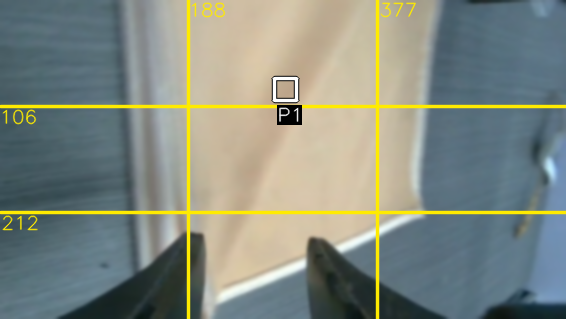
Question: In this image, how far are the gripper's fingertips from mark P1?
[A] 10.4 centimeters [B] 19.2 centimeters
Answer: A

